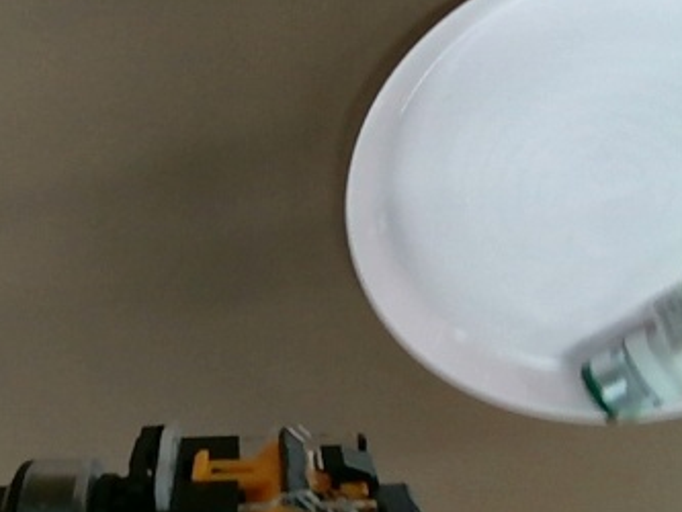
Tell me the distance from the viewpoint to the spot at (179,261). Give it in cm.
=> ~33.7 cm.
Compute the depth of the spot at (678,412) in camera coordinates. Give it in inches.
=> ~12.5 in.
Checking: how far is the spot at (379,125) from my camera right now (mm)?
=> ~283 mm.
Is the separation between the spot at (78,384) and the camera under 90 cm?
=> Yes.
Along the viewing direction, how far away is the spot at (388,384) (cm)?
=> ~36.0 cm.
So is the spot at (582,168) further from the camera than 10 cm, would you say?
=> Yes.
